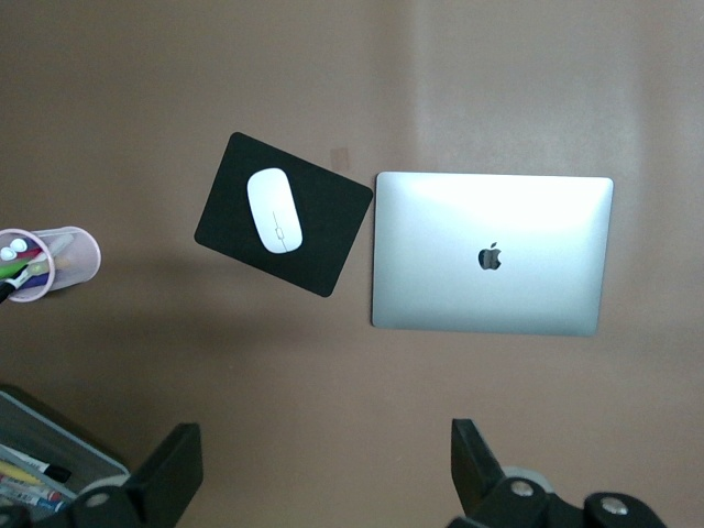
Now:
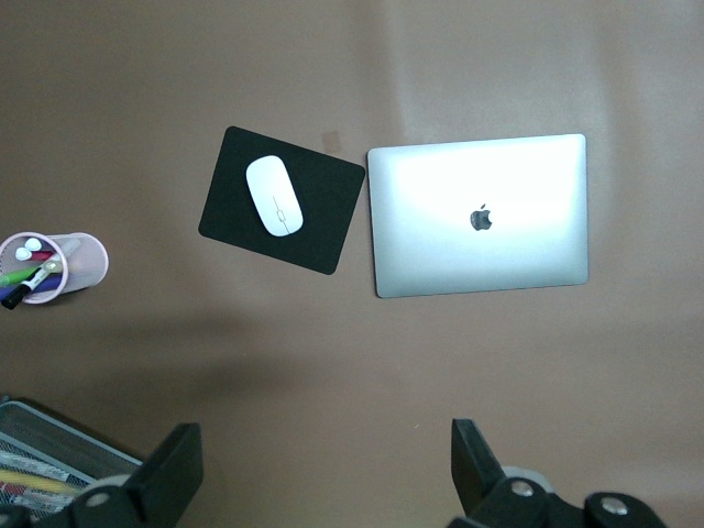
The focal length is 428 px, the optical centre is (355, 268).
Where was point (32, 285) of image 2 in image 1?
[17, 284]
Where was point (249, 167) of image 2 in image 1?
[251, 178]
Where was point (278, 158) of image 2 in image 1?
[282, 172]
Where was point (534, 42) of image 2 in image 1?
[570, 72]
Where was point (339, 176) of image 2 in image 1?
[345, 196]
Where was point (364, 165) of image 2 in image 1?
[372, 187]
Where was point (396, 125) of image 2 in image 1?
[410, 148]
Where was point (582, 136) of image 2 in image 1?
[610, 181]
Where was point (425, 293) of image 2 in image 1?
[422, 327]
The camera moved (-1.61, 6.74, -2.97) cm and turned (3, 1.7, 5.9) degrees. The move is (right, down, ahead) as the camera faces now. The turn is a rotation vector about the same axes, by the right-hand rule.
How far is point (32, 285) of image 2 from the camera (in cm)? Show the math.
Same point in image 1: (17, 284)
Lens distortion: small
Without the rotation = (17, 284) rotated by (-3, -1.7, -5.9) degrees = (-1, 344)
Parallax in y = 344 − 285 = 59 px
Pixels from centre = 344 − 268 = 76 px
Depth = (focal length × move down − pixels from centre × move ahead) ÷ parallax = (428 × 6.74 − 76 × (-2.97)) ÷ 59 = (2884.72 − (-225.72)) ÷ 59 = 3110.44 ÷ 59 = 52.7 cm
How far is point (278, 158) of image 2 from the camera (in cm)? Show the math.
Same point in image 1: (282, 172)
Lens distortion: small
Without the rotation = (282, 172) rotated by (-3, -1.7, -5.9) degrees = (261, 203)
Parallax in y = 203 − 158 = 45 px
Pixels from centre = 203 − 268 = -65 px
Depth = (focal length × move down − pixels from centre × move ahead) ÷ parallax = (428 × 6.74 − (-65) × (-2.97)) ÷ 45 = (2884.72 − 193.05) ÷ 45 = 2691.67 ÷ 45 = 59.8 cm
